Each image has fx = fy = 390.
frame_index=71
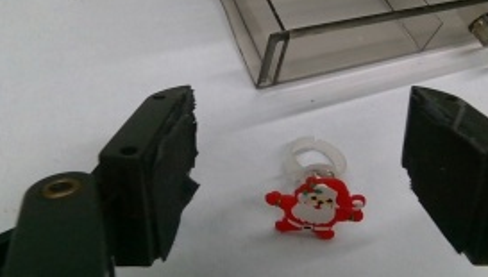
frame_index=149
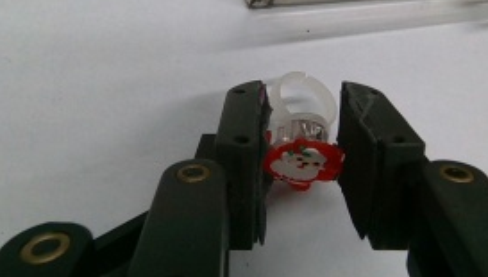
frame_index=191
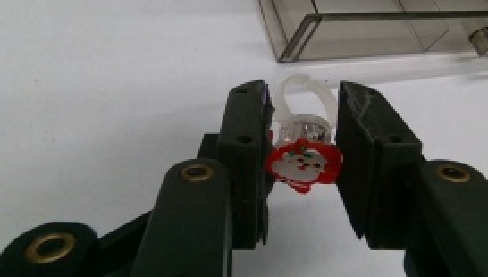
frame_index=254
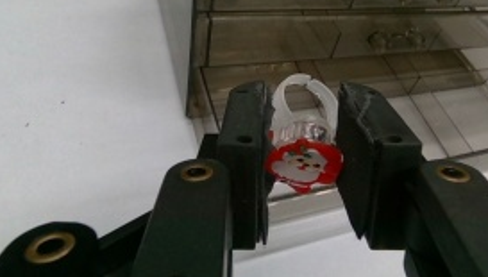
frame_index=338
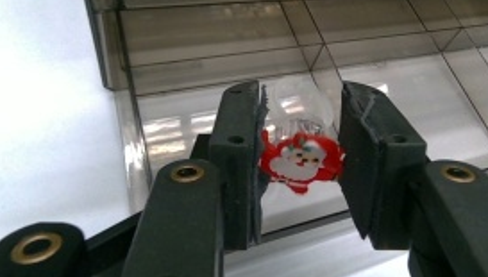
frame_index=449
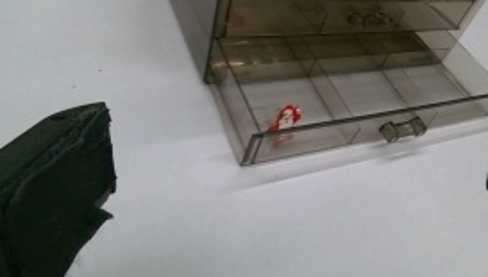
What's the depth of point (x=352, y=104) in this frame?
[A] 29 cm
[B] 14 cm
[A]

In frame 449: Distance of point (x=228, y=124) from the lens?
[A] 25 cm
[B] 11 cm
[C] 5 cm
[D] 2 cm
[A]

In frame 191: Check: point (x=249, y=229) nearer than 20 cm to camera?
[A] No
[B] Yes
[B]

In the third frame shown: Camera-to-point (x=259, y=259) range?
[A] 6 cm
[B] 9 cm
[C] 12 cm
[C]

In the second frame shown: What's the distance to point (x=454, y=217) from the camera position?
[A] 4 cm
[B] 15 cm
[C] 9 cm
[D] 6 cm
[D]

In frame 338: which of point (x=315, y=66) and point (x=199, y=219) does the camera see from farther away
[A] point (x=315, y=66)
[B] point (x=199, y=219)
[A]

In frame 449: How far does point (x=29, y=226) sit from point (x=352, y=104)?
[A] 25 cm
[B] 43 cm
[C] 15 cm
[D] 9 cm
[A]

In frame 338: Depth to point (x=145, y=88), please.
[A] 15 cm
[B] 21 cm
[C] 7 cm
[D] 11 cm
[A]

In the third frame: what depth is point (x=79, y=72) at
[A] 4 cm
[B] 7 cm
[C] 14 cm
[C]

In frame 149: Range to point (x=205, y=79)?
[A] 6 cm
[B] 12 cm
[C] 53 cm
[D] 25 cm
[B]

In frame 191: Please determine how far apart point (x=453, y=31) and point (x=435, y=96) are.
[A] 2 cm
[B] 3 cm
[B]

